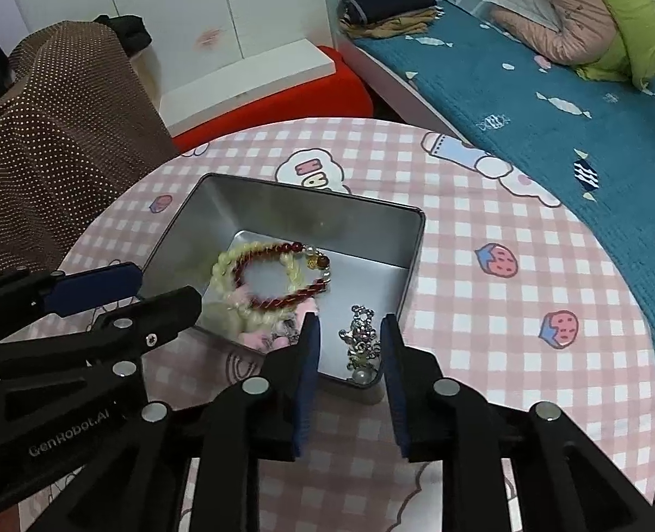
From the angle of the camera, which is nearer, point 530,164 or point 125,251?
point 125,251

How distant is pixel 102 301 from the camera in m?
0.14

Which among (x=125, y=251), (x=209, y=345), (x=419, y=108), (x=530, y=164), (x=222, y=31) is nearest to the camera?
(x=209, y=345)

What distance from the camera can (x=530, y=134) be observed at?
0.64 m

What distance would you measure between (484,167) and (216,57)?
123.2 cm

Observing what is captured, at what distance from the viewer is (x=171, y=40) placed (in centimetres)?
93.9

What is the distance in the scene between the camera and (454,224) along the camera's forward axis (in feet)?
0.77

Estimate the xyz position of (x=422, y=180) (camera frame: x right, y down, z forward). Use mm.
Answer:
(77, -69, 260)

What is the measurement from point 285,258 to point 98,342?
0.521ft

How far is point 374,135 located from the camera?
29.5 cm

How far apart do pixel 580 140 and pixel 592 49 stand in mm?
428

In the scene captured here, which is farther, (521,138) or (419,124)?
(419,124)

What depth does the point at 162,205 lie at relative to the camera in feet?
0.97

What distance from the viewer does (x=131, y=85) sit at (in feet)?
2.31

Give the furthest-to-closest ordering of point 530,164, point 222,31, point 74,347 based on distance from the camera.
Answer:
point 222,31
point 530,164
point 74,347

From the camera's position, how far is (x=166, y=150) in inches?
34.82

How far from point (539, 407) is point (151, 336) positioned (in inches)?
4.82

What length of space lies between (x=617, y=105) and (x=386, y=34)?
81.8 cm

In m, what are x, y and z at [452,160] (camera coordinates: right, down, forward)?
(0.107, -0.090, 0.265)

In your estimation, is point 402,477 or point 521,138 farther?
point 521,138

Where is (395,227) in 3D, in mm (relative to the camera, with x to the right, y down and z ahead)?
(38, -22, 185)

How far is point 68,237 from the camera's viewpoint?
55.4cm

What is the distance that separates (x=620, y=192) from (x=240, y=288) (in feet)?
2.57
